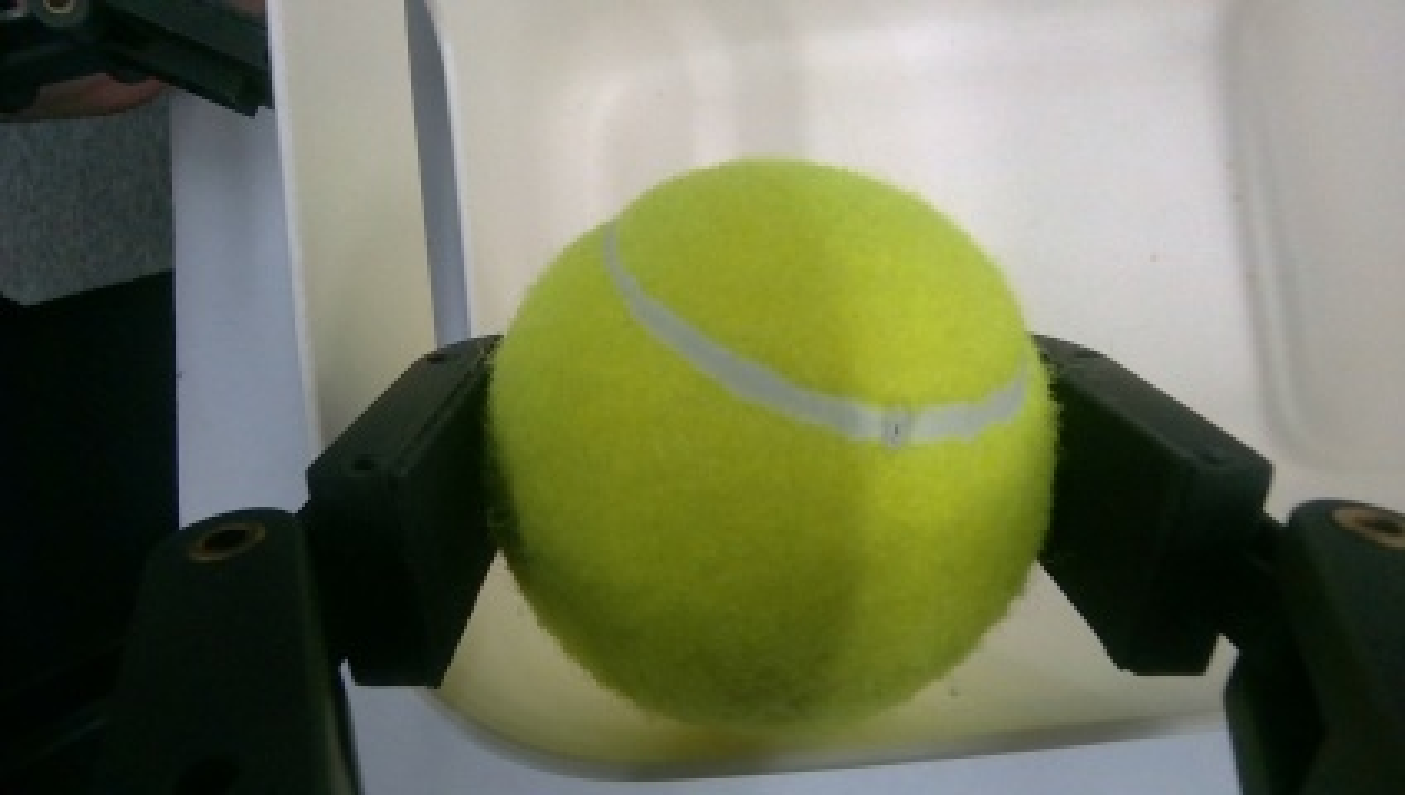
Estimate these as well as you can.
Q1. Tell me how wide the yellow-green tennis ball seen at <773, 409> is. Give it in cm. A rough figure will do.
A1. About 6 cm, judging by the image.

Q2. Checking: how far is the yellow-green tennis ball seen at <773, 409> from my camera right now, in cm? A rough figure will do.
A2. Approximately 7 cm.

